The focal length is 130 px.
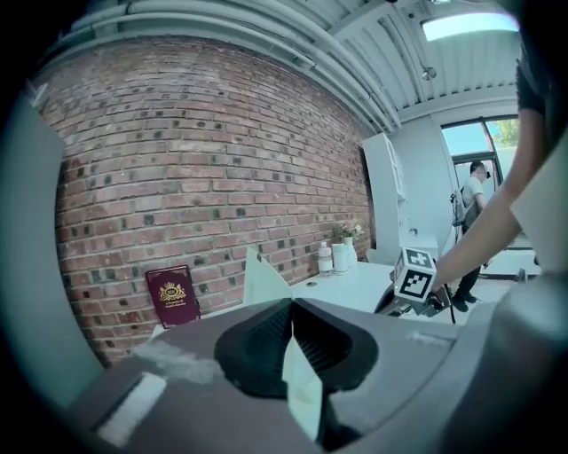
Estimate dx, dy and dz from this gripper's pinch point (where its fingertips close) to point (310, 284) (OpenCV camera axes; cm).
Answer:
(10.9, 22.9, 56.0)

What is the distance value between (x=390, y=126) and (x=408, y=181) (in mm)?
935

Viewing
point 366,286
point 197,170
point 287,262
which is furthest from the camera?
point 287,262

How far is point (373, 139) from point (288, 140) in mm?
1026

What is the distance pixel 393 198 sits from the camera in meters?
1.045

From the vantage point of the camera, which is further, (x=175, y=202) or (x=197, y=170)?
(x=197, y=170)

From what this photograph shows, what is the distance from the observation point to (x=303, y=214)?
2.469 feet

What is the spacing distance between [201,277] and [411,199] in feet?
8.696

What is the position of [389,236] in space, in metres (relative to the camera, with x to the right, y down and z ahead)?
(0.983, 0.056, 1.122)

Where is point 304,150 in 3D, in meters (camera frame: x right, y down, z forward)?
(0.108, -0.508, 0.771)

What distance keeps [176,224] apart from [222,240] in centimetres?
18.7

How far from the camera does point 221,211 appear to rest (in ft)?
1.659

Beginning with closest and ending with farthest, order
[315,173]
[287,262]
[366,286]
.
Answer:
1. [366,286]
2. [287,262]
3. [315,173]

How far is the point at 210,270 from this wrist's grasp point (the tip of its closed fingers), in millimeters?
492

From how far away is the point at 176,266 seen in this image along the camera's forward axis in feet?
1.302

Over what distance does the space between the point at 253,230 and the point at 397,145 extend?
2.659 m

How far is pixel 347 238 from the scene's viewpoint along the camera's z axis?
82.1 centimetres

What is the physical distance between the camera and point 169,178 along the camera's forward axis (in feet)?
1.272

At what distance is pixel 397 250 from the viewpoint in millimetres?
1067

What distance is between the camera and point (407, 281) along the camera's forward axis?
0.611 feet

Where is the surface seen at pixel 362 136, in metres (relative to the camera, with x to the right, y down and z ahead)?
(0.951, -1.205, 1.369)

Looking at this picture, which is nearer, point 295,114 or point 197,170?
point 197,170

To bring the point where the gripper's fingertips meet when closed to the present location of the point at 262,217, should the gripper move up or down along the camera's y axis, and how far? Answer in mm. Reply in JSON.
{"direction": "up", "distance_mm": 112}

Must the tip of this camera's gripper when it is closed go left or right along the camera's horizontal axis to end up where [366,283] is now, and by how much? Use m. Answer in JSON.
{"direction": "right", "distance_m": 0.375}

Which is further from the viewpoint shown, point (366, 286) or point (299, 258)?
point (299, 258)

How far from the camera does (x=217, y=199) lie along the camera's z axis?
497 millimetres

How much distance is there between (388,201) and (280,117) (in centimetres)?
115.6
